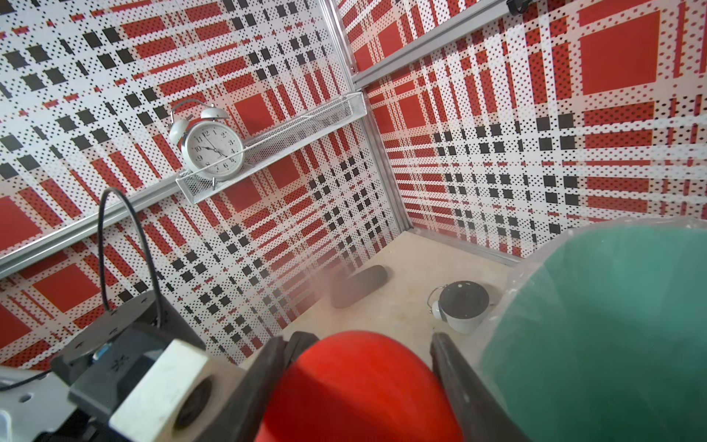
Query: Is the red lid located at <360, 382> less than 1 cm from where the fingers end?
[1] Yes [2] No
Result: 2
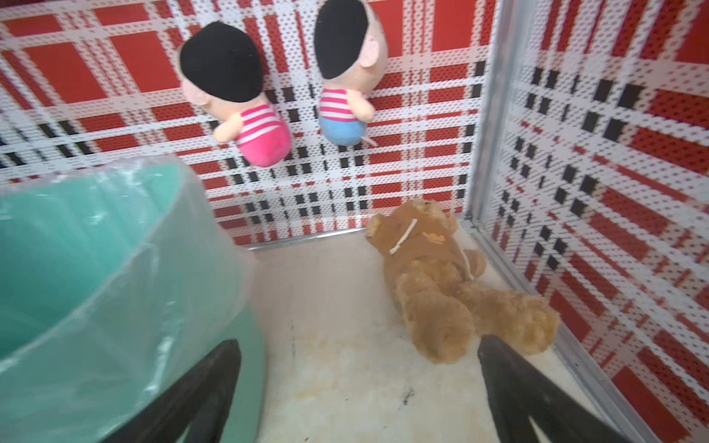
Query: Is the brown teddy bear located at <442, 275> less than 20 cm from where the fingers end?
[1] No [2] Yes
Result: 1
